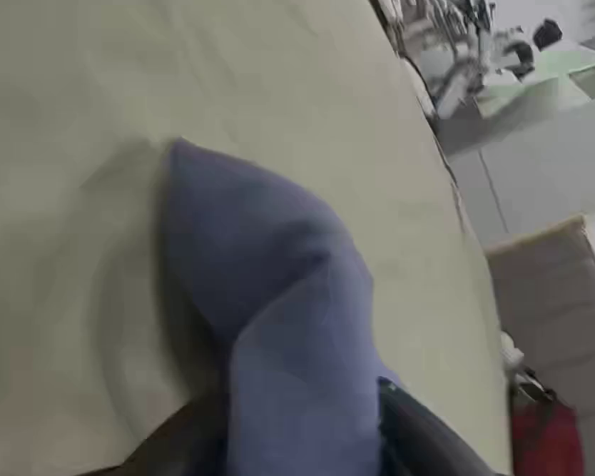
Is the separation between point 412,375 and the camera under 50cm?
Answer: Yes.
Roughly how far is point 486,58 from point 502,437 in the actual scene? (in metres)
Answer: Looks like 2.651m.
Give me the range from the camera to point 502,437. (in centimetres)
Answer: Estimated at 67.5cm.
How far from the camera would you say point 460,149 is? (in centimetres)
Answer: The depth is 317.1cm.
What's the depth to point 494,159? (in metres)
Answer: I'd say 3.050m.
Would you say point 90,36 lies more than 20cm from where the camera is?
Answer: No.
